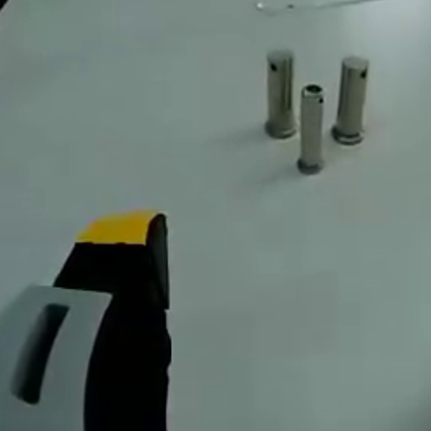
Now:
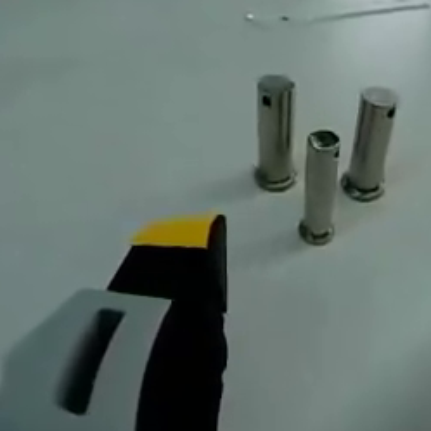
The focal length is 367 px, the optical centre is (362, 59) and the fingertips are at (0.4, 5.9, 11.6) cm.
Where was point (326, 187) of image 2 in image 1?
[315, 127]
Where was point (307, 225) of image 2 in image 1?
[302, 160]
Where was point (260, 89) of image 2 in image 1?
[268, 60]
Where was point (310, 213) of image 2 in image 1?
[304, 151]
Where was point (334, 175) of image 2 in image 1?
[321, 120]
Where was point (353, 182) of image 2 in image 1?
[339, 130]
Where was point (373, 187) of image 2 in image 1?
[354, 133]
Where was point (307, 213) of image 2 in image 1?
[302, 151]
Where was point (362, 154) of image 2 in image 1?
[344, 108]
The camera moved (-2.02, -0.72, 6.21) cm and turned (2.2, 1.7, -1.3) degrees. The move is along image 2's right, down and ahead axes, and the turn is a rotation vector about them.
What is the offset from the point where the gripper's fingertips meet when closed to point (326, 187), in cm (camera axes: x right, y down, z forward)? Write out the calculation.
Same point in image 1: (315, 127)
Lens distortion: too large to triangulate
Depth by eye ≈ 15.2 cm
Right of the camera ≈ -1.5 cm
Down from the camera ≈ 5.6 cm
From the fingertips = (right, down, depth) - fingertips = (-1.5, 5.6, 15.2) - (0.4, 5.9, 11.6) = (-1.9, -0.3, 3.6) cm
Would closing now pinch that exact spot? no
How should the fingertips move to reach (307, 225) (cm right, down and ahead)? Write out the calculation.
Same point in image 1: (302, 160)
Lens distortion: too large to triangulate
Depth by eye ≈ 16.5 cm
Right of the camera ≈ -2.7 cm
Down from the camera ≈ 8.1 cm
From the fingertips = (right, down, depth) - fingertips = (-2.7, 8.1, 16.5) - (0.4, 5.9, 11.6) = (-3.1, 2.2, 4.9) cm
Would closing now pinch that exact spot? no
